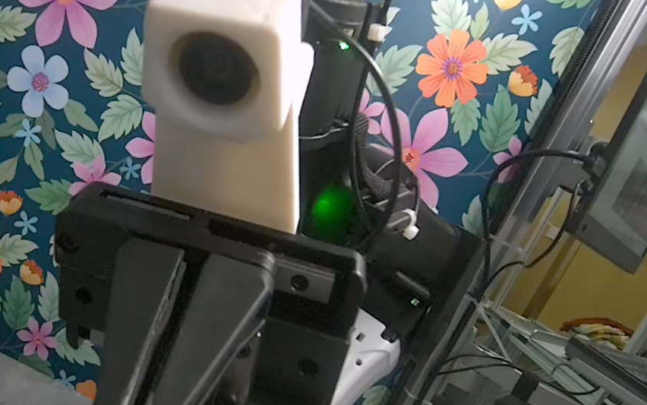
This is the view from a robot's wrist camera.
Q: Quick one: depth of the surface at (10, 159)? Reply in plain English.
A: In this image, the depth of the surface at (10, 159) is roughly 64.1 cm.
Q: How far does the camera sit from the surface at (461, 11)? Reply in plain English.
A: Seen from the camera, the surface at (461, 11) lies at a depth of 69.7 cm.
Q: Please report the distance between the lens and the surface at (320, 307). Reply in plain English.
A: The distance from the camera to the surface at (320, 307) is 17.2 cm.
